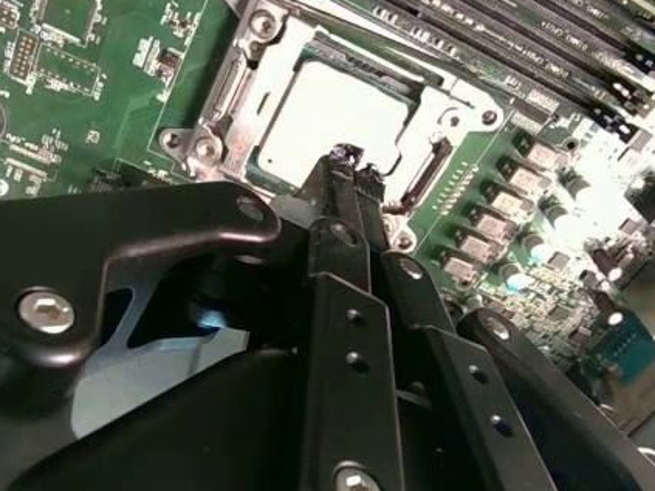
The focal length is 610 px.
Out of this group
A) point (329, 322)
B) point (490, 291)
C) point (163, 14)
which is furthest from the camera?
point (490, 291)

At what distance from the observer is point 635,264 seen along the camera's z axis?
9.66 inches

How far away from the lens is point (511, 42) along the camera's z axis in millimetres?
197

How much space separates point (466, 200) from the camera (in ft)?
0.748

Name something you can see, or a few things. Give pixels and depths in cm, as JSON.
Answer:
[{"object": "cpu cover", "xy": [239, 113], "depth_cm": 20.0}]

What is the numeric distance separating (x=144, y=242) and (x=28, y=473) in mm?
38

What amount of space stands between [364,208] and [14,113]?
13.7 centimetres

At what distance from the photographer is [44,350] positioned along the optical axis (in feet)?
0.218

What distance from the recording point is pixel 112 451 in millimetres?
65

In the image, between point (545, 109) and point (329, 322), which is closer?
point (329, 322)

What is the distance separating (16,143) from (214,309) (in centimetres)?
14.5

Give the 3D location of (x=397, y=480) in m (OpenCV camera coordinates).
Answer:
(0.008, 0.026, 0.069)

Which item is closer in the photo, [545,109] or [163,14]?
[163,14]

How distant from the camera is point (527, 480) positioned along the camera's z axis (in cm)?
7.7

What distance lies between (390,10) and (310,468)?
0.159m

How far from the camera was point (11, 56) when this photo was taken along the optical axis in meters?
0.194

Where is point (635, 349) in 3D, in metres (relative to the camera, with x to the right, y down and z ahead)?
(0.126, 0.042, 0.258)

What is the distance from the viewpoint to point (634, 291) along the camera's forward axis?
246 mm
